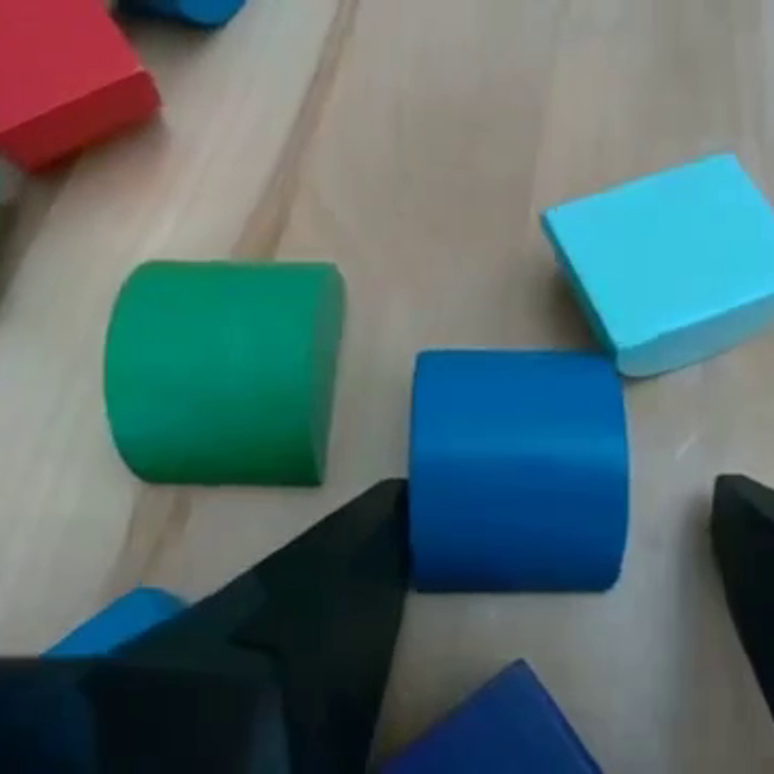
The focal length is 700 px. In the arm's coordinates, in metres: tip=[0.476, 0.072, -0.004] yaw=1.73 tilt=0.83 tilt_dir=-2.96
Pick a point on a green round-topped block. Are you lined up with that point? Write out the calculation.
Green round-topped block: at (220, 398)
Going straight down, the gripper lands at: (555, 508)
Error right in the image ≈ -0.050 m
Error up in the image ≈ 0.011 m
Image right, in the arm's axes = (cos(yaw), sin(yaw)) = (cos(1.73), sin(1.73)) = (-0.159, 0.987)
Image up, in the arm's axes = (-sin(yaw), cos(yaw)) = (-0.987, -0.159)
Move = error right × image right + error up × image up = -0.050 × (-0.159, 0.987) + 0.011 × (-0.987, -0.159) = (-0.003, -0.051) m
New position = tip + move = (0.476, 0.072) + (-0.003, -0.051) = (0.473, 0.021) m
Distance to move = √((-0.003)² + (-0.051)²) = 0.051 m
Lined up (within 0.02 m)? 0.051 ≥ 0.02, so no
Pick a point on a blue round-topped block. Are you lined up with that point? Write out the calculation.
Blue round-topped block: at (519, 467)
Going straight down, the gripper lands at: (555, 508)
Error right in the image ≈ -0.006 m
Error up in the image ≈ 0.000 m
Image right, in the arm's axes = (cos(yaw), sin(yaw)) = (cos(1.73), sin(1.73)) = (-0.159, 0.987)
Image up, in the arm's axes = (-sin(yaw), cos(yaw)) = (-0.987, -0.159)
Move = error right × image right + error up × image up = -0.006 × (-0.159, 0.987) + 0.000 × (-0.987, -0.159) = (0.001, -0.006) m
New position = tip + move = (0.476, 0.072) + (0.001, -0.006) = (0.477, 0.066) m
Distance to move = √(0.001² + (-0.006)²) = 0.006 m
Lined up (within 0.02 m)? 0.006 < 0.02, so yes
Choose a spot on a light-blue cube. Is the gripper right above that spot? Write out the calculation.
Light-blue cube: at (678, 256)
Going straight down, the gripper lands at: (555, 508)
Error right in the image ≈ 0.019 m
Error up in the image ≈ 0.035 m
Image right, in the arm's axes = (cos(yaw), sin(yaw)) = (cos(1.73), sin(1.73)) = (-0.159, 0.987)
Image up, in the arm's axes = (-sin(yaw), cos(yaw)) = (-0.987, -0.159)
Move = error right × image right + error up × image up = 0.019 × (-0.159, 0.987) + 0.035 × (-0.987, -0.159) = (-0.038, 0.013) m
New position = tip + move = (0.476, 0.072) + (-0.038, 0.013) = (0.438, 0.085) m
Distance to move = √((-0.038)² + 0.013²) = 0.040 m
Lined up (within 0.02 m)? 0.040 ≥ 0.02, so no
